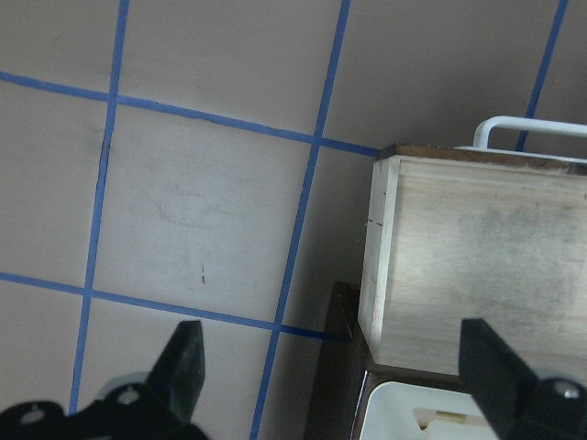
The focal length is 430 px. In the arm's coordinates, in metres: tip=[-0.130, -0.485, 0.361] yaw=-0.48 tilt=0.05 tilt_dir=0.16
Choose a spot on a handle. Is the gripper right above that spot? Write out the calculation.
Handle: pixel (512, 123)
Spot straight below the gripper: (304, 199)
Error right in the image ≈ 0.170 m
Error up in the image ≈ 0.080 m
Image right, in the arm's axes = (cos(yaw), sin(yaw)) = (cos(-0.48), sin(-0.48)) = (0.887, -0.462)
Image up, in the arm's axes = (-sin(yaw), cos(yaw)) = (0.462, 0.887)
Move = error right × image right + error up × image up = 0.170 × (0.887, -0.462) + 0.080 × (0.462, 0.887) = (0.188, -0.008) m
New position = tip + move = (-0.130, -0.485) + (0.188, -0.008) = (0.058, -0.493) m
Distance to move = √(0.188² + (-0.008)²) = 0.188 m
Lined up (within 0.02 m)? 0.188 ≥ 0.02, so no
